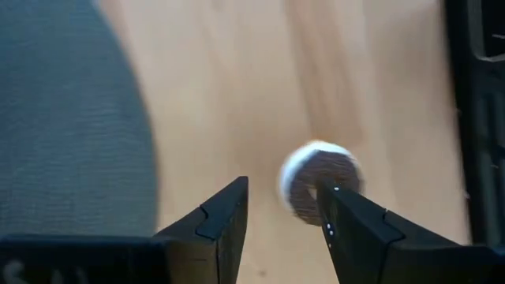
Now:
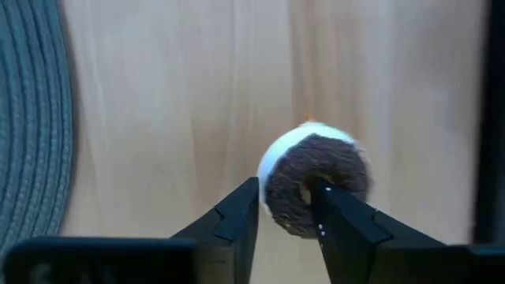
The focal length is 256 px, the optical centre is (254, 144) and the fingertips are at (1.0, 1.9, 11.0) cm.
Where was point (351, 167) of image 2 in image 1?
[347, 172]
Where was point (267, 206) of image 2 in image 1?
[290, 203]
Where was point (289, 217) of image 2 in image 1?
[304, 211]
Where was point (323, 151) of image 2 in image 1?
[325, 161]
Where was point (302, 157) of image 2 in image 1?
[310, 167]
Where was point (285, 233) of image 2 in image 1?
[303, 223]
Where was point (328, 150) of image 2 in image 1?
[329, 160]
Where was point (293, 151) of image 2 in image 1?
[303, 162]
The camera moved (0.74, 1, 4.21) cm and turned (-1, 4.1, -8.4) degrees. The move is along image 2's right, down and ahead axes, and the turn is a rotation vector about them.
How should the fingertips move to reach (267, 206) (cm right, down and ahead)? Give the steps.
Match in image 1: (290, 203)
Lens distortion: small
With the camera's turn undone = (290, 203) rotated by (1, -4.1, 8.4) degrees = (263, 201)
Disparity in y = 201 - 206 = -5 px, too small to triangulate
Depth by eye: about 9.7 cm
Right of the camera = (x - centre x) * depth / focal length = (267 - 254) * 9.7 / 256 = 0.5 cm
Down from the camera = (y - centre y) * depth / focal length = (206 - 144) * 9.7 / 256 = 2.3 cm
Offset = (right, down, depth) - fingertips = (0.5, 2.3, 9.7) - (1.0, 1.9, 11.0) = (-0.5, 0.4, -1.3) cm
Would closing now pinch that exact spot? yes
